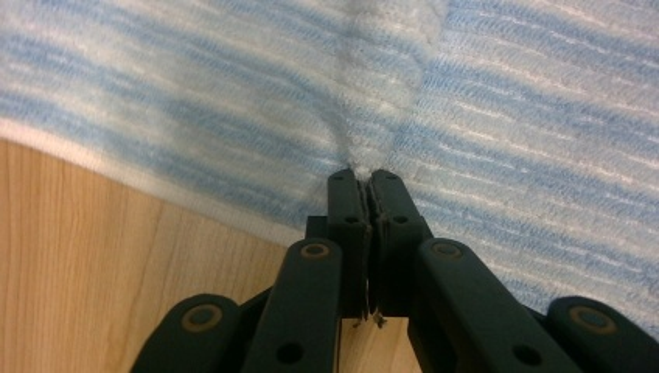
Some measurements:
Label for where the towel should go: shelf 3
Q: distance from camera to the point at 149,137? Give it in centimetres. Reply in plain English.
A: It's about 11.8 cm away.
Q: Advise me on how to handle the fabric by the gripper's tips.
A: Pinch it securely and lift it slowly so that it doesn't slip or bunch up.
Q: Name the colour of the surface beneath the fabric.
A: The surface is light brown.
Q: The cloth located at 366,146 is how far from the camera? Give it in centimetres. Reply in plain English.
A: It's roughly 10.1 cm from the lens.
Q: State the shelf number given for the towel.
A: The towel should go on shelf 3.
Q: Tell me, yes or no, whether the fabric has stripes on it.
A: Yes, the fabric has stripes on it.
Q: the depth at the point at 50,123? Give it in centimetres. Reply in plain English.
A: Approximately 12.1 cm.
